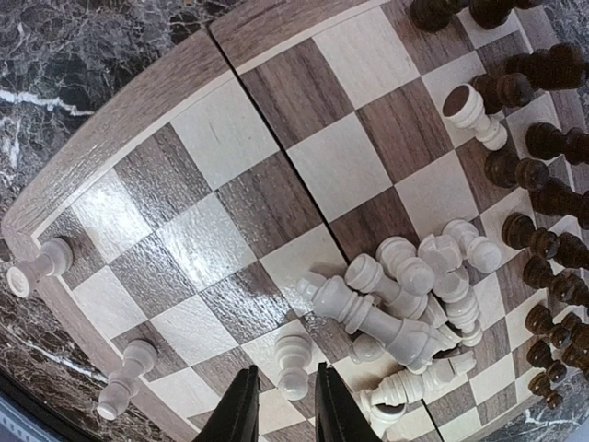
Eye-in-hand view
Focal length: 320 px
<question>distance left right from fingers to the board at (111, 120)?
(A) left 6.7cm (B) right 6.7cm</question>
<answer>A</answer>
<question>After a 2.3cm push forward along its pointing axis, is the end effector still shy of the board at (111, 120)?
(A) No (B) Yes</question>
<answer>B</answer>
